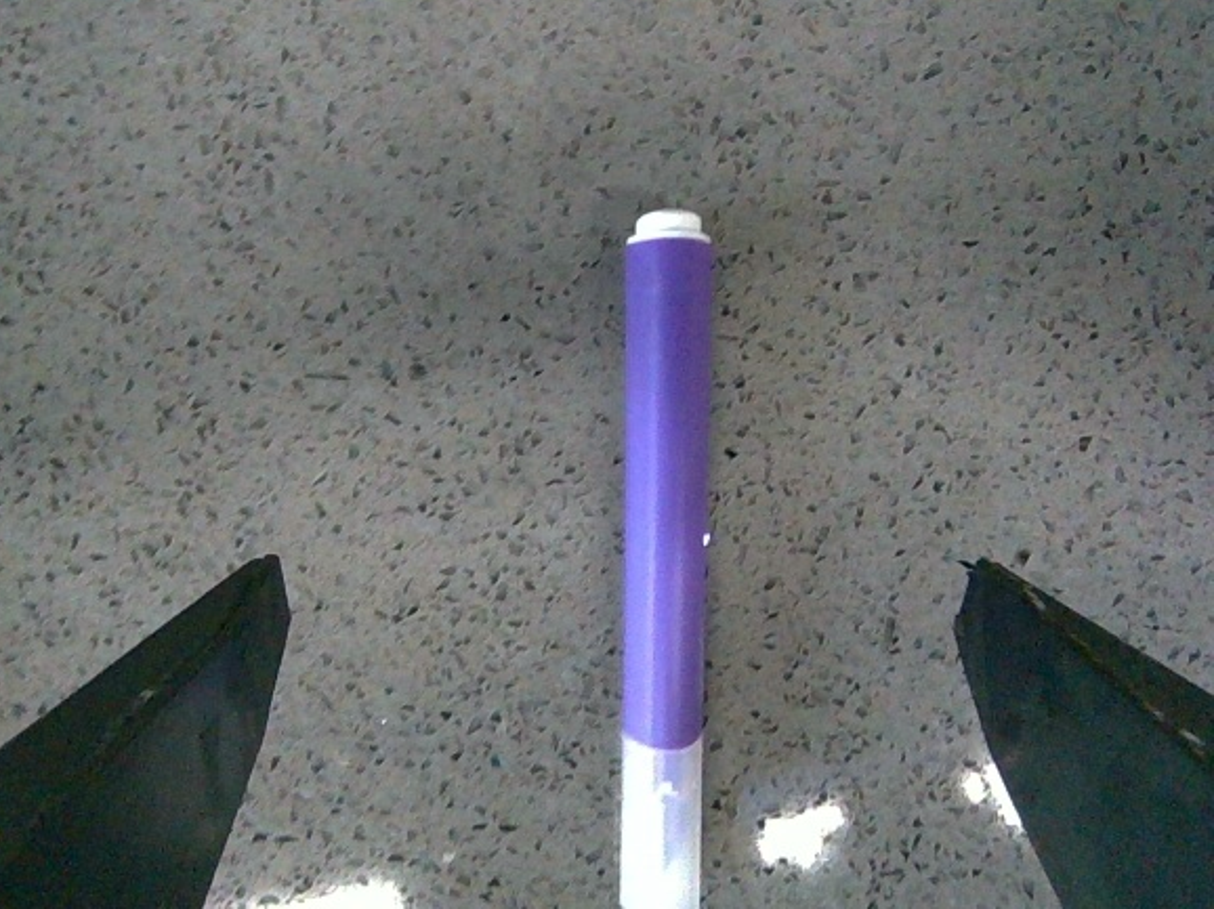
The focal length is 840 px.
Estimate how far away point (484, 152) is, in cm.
16.6
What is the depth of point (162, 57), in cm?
16.6
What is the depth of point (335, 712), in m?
0.17
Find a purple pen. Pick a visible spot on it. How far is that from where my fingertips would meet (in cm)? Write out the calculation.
Where the fingertips would meet: pixel (615, 594), depth ~ 10.2 cm
Purple pen: pixel (671, 257), depth ~ 15.6 cm
Forward = object depth - fingertip depth = 15.6 - 10.2 = 5.4 cm
Right of the fingertips ~ 1.5 cm
Down from the fingertips ~ -5.1 cm
Total distance = sqrt(forward**2 + right**2 + down**2) = sqrt(5.4**2 + 1.5**2 + (-5.1)**2) = 7.6 cm
